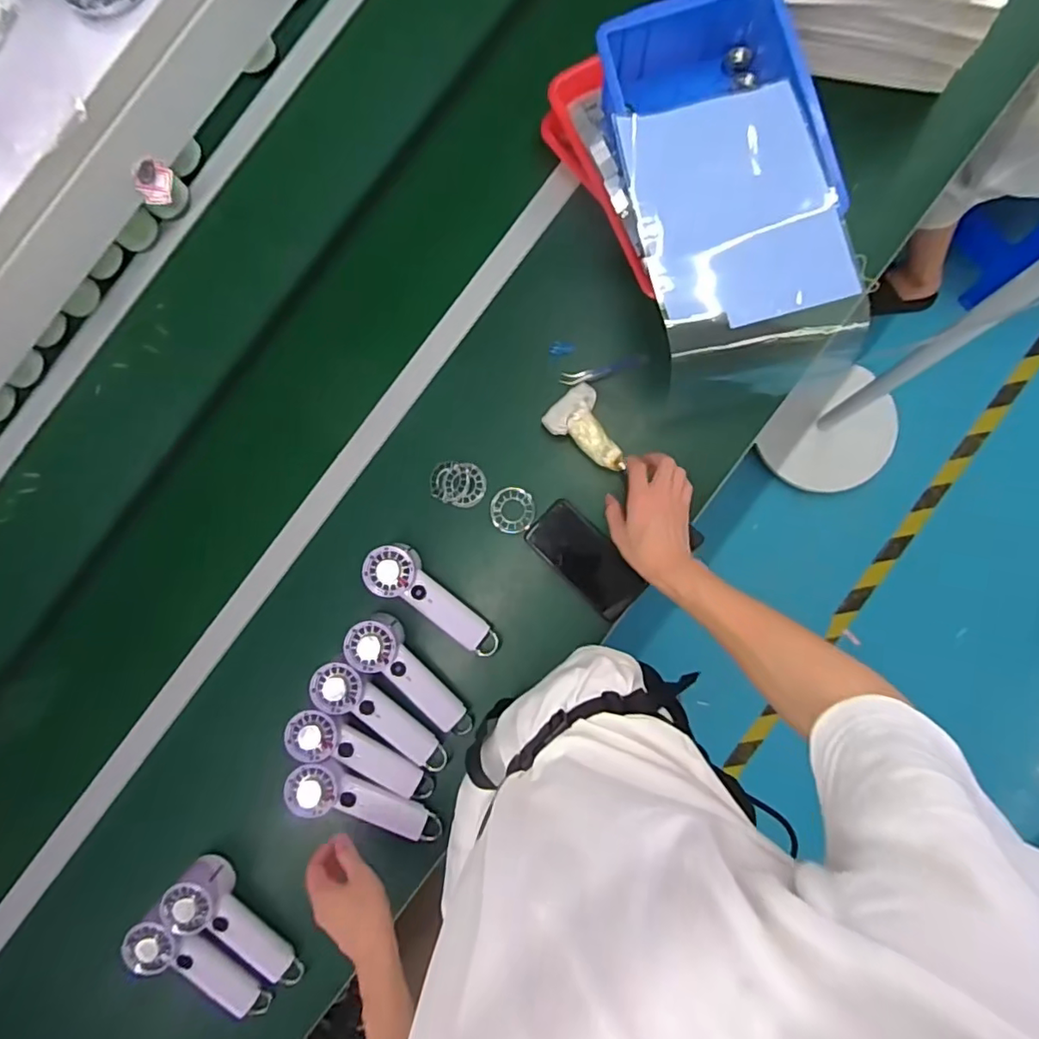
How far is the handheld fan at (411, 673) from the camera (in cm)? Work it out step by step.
Edges: (347, 632), (472, 723)
Physical size ≈ 20.1 cm
Size in pixels = √((472 − 347)² + (723 − 632)²) = 155 px
Focal length ≈ 560 px
Distance from the camera = focal length × physical size / size in pixels = 560 × 20.1 / 155 = 72.6 cm
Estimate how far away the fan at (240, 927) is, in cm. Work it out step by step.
Edges: (183, 873), (294, 984)
Physical size ≈ 20.0 cm
Size in pixels = √((294 − 183)² + (984 − 873)²) = 157 px
Distance from the camera = focal length × physical size / size in pixels = 560 × 20.0 / 157 = 71.3 cm
